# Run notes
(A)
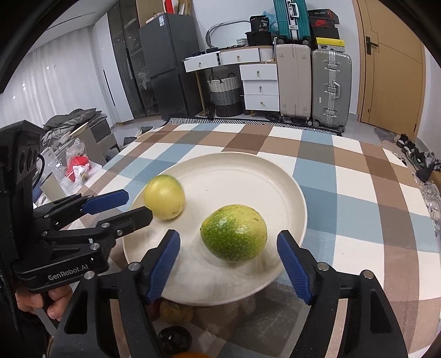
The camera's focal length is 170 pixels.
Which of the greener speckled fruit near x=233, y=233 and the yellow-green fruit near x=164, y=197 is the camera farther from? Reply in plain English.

The yellow-green fruit is more distant.

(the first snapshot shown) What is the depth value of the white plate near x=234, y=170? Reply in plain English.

The camera is 22.9 cm from the white plate near x=234, y=170.

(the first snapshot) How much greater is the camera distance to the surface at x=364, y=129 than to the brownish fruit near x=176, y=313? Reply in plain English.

It's 115.2 cm deeper.

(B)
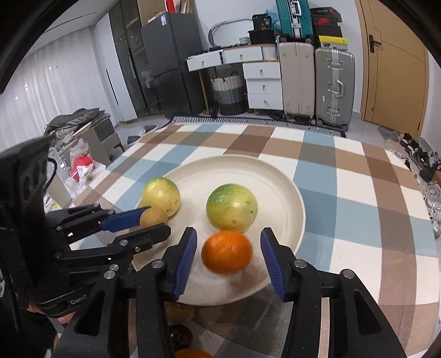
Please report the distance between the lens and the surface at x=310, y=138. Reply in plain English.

About 29.6 cm from the camera.

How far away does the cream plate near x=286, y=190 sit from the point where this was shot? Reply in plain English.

18.4 cm, roughly.

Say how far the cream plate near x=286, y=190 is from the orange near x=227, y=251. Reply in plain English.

approx 10.4 cm

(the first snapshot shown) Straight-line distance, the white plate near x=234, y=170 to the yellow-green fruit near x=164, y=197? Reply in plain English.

roughly 10.1 cm

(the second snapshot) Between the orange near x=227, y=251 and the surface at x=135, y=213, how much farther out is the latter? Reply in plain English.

I'd say 3.5 cm.

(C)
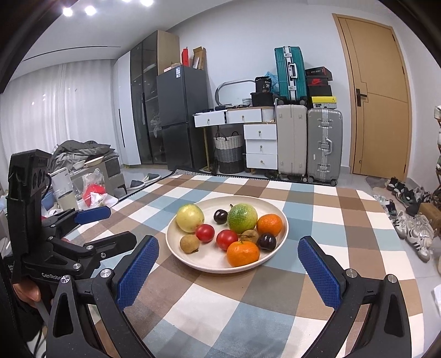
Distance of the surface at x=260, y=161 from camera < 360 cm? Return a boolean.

true

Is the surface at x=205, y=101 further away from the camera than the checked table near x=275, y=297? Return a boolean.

true

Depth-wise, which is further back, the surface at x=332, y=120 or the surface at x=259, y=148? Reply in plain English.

The surface at x=259, y=148 is further away.

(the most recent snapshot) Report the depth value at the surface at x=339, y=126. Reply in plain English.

I'd say 119.5 cm.

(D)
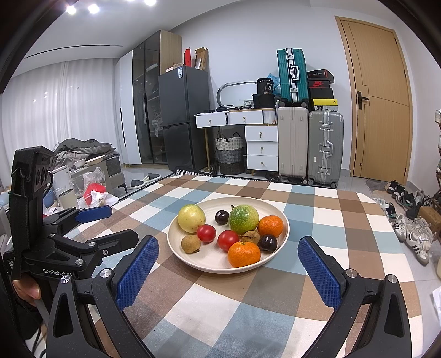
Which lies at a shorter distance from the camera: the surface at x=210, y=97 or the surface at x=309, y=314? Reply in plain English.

Should be the surface at x=309, y=314.

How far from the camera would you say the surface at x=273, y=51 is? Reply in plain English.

About 149.6 cm.

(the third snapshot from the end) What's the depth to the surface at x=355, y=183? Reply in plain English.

The depth is 19.4 cm.

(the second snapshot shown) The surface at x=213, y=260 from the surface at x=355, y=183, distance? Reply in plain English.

Around 21.7 cm.

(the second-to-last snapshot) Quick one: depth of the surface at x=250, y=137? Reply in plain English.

It's roughly 167.1 cm from the lens.

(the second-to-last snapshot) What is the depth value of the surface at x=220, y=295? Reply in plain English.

17.2 cm, roughly.

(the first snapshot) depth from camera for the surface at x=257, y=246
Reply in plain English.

Around 12.1 cm.

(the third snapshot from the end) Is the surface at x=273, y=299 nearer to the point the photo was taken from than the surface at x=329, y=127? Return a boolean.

true

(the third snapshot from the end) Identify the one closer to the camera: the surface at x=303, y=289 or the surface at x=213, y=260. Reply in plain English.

The surface at x=303, y=289, it seems.

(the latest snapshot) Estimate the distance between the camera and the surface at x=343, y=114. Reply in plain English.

About 148.7 cm from the camera.

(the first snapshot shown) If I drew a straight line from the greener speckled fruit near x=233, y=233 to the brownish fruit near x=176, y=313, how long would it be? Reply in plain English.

~7.6 cm

